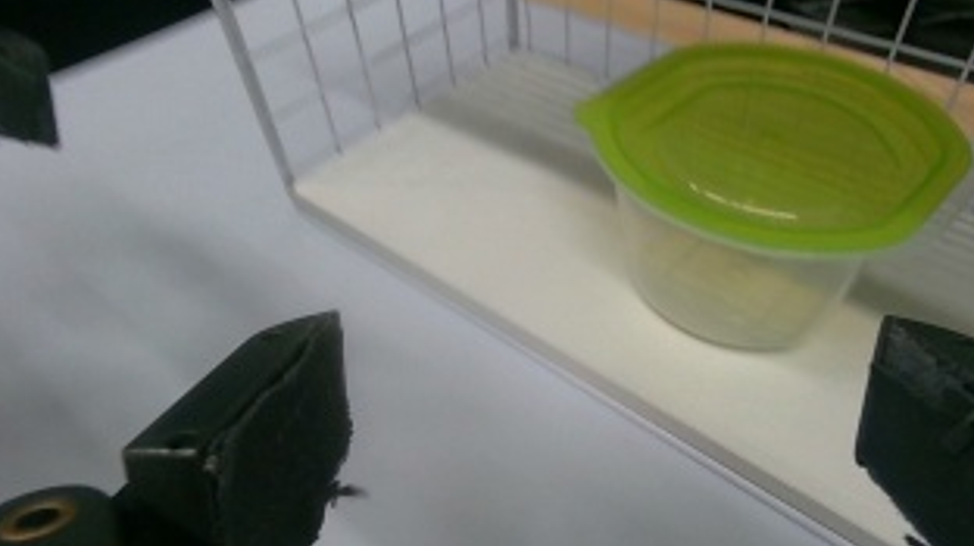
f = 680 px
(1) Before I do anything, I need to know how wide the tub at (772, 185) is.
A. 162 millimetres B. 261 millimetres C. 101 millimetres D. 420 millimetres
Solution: C. 101 millimetres
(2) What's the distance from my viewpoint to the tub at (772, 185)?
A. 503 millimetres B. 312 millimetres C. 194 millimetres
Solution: C. 194 millimetres
